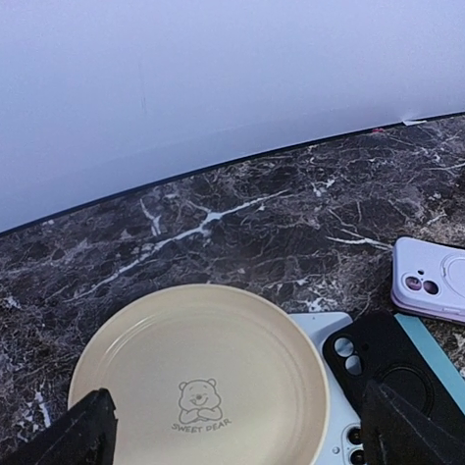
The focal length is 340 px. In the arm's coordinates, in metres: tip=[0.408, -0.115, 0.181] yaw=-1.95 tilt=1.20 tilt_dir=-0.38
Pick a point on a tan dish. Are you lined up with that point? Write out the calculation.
Tan dish: pixel (214, 379)
Where the gripper would land if lowered straight down: (240, 462)
Offset right in the image: about -0.020 m
Offset up in the image: about 0.069 m
Image right, in the arm's axes = (cos(yaw), sin(yaw)) = (cos(-1.95), sin(-1.95)) = (-0.370, -0.929)
Image up, in the arm's axes = (-sin(yaw), cos(yaw)) = (0.929, -0.370)
Move = offset right * image right + offset up * image up = -0.020 * (-0.370, -0.929) + 0.069 * (0.929, -0.370) = (0.072, -0.007) m
Goal = tip + move = (0.408, -0.115) + (0.072, -0.007) = (0.480, -0.122) m
Distance to move = sqrt(0.072^2 + (-0.007)^2) = 0.072 m
Lined up (within 0.02 m)? 0.072 >= 0.02, so no
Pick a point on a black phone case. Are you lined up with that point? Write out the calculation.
Black phone case: pixel (392, 362)
Where the gripper would land if lowered straight down: (240, 462)
Offset right in the image: about 0.125 m
Offset up in the image: about 0.066 m
Image right, in the arm's axes = (cos(yaw), sin(yaw)) = (cos(-1.95), sin(-1.95)) = (-0.370, -0.929)
Image up, in the arm's axes = (-sin(yaw), cos(yaw)) = (0.929, -0.370)
Move = offset right * image right + offset up * image up = 0.125 * (-0.370, -0.929) + 0.066 * (0.929, -0.370) = (0.015, -0.141) m
Goal = tip + move = (0.408, -0.115) + (0.015, -0.141) = (0.423, -0.256) m
Distance to move = sqrt(0.015^2 + (-0.141)^2) = 0.142 m
Lined up (within 0.02 m)? 0.142 >= 0.02, so no
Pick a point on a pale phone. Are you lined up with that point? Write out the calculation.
Pale phone: pixel (447, 283)
Where the gripper would land if lowered straight down: (240, 462)
Offset right in the image: about 0.190 m
Offset up in the image: about 0.121 m
Image right, in the arm's axes = (cos(yaw), sin(yaw)) = (cos(-1.95), sin(-1.95)) = (-0.370, -0.929)
Image up, in the arm's axes = (-sin(yaw), cos(yaw)) = (0.929, -0.370)
Move = offset right * image right + offset up * image up = 0.190 * (-0.370, -0.929) + 0.121 * (0.929, -0.370) = (0.042, -0.221) m
Goal = tip + move = (0.408, -0.115) + (0.042, -0.221) = (0.450, -0.336) m
Distance to move = sqrt(0.042^2 + (-0.221)^2) = 0.225 m
Lined up (within 0.02 m)? 0.225 >= 0.02, so no
